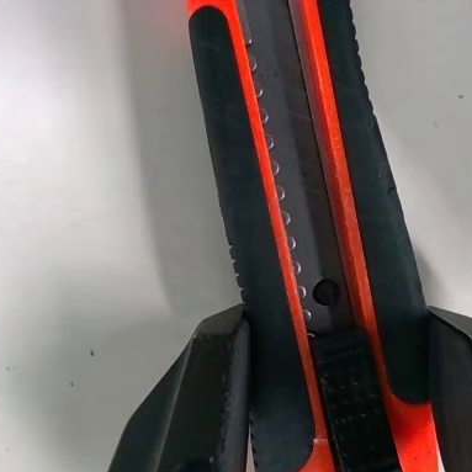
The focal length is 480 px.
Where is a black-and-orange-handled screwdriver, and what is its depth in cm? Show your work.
Position in the image: (343, 431)
Edges: (242, 295), (417, 268)
Apparent size = √((417 − 242)² + (295 − 268)²) = 177 px
True size ≈ 3.5 cm
Depth = focal length × true size / apparent size = 480 × 3.5 / 177 = 9.5 cm
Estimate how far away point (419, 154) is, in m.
0.097
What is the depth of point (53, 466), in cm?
10.1
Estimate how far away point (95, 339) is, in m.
0.097
